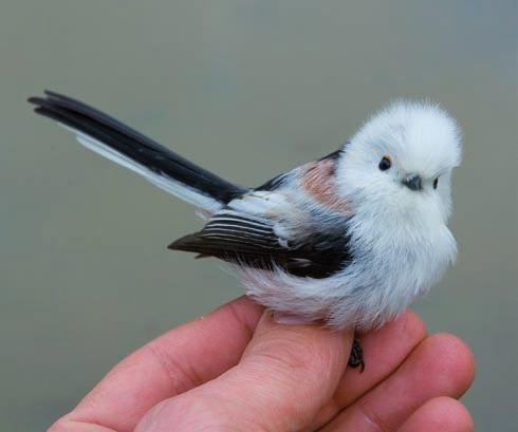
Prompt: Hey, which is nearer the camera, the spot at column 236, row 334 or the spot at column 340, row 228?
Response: The spot at column 340, row 228.

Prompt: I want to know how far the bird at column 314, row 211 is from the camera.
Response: 23.8cm.

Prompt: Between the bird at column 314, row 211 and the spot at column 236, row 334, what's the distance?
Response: 5.6cm.

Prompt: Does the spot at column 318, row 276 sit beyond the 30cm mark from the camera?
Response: No.

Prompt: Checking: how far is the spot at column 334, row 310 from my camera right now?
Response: 23.2cm.

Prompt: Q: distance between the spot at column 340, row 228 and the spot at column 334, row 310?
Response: 2.2cm.

